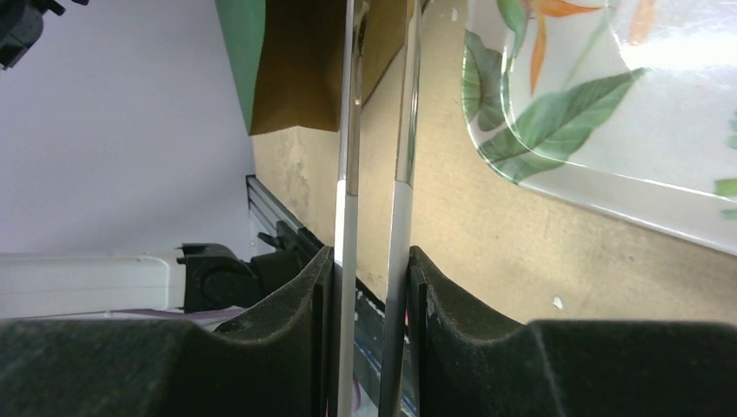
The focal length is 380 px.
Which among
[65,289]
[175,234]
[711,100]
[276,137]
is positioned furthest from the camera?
[175,234]

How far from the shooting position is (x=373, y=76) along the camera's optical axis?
289 millimetres

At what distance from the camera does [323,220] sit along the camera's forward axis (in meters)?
0.430

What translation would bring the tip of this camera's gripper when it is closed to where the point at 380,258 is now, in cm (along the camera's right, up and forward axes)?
(0.6, -2.4, 18.4)

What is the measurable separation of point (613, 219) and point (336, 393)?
0.429ft

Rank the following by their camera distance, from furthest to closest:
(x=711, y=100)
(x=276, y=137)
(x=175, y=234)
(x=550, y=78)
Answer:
1. (x=175, y=234)
2. (x=276, y=137)
3. (x=550, y=78)
4. (x=711, y=100)

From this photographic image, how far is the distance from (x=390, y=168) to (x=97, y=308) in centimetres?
32.1

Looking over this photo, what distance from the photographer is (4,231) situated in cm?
54.7

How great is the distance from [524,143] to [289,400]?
6.37 inches

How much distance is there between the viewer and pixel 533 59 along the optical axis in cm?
17.0

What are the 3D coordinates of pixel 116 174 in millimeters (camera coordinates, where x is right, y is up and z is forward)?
(-418, 63, 599)

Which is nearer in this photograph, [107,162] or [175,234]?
[107,162]

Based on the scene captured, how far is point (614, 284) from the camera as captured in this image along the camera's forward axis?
0.160 meters

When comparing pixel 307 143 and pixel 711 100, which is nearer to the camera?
pixel 711 100

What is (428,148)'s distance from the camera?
0.250 meters

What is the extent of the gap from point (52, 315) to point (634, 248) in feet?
1.517

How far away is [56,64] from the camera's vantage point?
1.699ft

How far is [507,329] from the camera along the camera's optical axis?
70 mm

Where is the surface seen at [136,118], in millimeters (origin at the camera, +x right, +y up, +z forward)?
(-379, 151, 589)

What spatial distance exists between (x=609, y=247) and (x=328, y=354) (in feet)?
0.422

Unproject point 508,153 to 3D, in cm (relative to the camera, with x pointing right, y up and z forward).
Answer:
(6.5, 2.9, 18.2)

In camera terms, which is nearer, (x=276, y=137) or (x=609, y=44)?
(x=609, y=44)

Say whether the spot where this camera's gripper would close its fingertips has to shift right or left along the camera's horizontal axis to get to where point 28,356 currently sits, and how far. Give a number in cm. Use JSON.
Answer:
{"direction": "left", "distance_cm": 2.9}

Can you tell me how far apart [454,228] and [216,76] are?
0.558 metres

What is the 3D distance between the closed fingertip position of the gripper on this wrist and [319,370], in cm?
6.9

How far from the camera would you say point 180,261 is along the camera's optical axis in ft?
1.310

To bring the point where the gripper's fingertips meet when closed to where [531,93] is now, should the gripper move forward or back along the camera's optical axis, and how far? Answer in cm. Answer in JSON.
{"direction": "forward", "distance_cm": 2.4}
